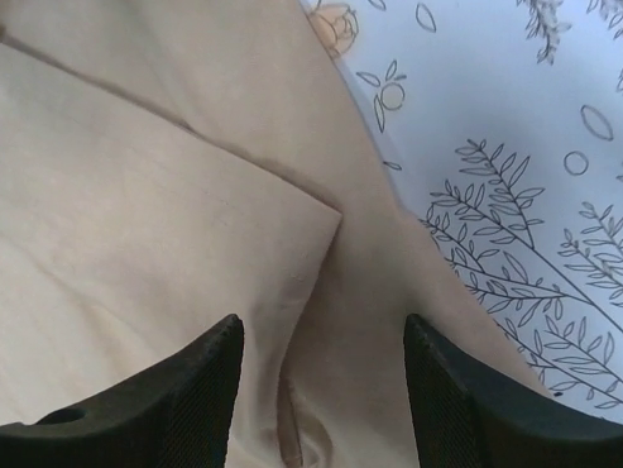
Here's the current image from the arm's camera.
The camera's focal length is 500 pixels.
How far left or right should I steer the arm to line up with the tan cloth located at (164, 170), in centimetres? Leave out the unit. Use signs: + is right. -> -5.6
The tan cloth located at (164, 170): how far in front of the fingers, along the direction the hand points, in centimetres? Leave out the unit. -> 5.6
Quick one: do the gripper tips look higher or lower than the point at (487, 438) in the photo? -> higher
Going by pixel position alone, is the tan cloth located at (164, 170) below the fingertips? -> no
